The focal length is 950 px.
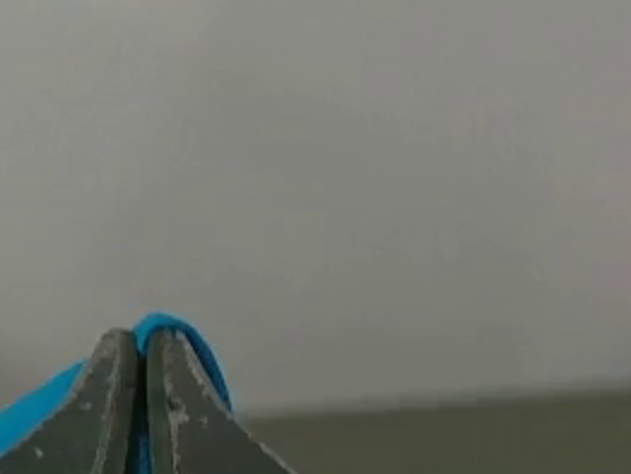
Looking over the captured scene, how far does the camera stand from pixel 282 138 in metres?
0.751

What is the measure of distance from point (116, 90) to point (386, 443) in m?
0.387

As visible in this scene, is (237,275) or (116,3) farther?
(237,275)

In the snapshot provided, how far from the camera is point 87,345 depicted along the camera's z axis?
93.1 cm

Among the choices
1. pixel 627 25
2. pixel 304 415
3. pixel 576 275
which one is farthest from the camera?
pixel 304 415

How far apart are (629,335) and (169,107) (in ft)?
1.364

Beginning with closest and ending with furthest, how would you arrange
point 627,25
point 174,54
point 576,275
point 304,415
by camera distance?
point 627,25 → point 174,54 → point 576,275 → point 304,415

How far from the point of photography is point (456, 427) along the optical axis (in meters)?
0.846

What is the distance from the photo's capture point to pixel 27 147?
797 millimetres

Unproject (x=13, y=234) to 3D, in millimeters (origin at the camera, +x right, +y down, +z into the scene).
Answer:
(-285, -2, 861)

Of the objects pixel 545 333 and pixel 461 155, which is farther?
pixel 545 333

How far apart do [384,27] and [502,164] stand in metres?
0.141

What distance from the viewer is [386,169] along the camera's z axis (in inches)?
29.66

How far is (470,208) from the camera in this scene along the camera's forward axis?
2.503ft

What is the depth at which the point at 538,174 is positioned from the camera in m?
0.736

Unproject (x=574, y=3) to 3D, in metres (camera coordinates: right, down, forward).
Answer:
(0.169, -0.155, 0.654)

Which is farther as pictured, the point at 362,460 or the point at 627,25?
the point at 362,460

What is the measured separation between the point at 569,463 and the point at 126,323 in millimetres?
411

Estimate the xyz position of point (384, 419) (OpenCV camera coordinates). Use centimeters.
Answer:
(5.9, 16.6, 87.9)

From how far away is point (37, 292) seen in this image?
90.1 centimetres

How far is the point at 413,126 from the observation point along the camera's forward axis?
728 millimetres

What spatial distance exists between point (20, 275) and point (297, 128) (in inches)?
13.02

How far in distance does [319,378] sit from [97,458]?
82.0 centimetres
